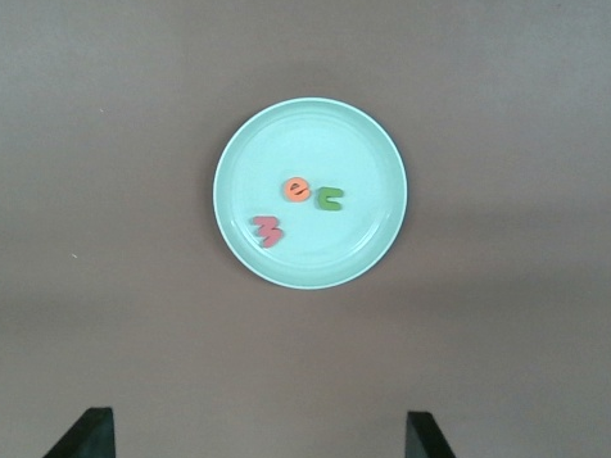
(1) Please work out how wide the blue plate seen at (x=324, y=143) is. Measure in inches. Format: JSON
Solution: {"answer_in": 7.8}
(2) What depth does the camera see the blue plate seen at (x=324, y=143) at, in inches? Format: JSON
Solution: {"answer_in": 20.3}
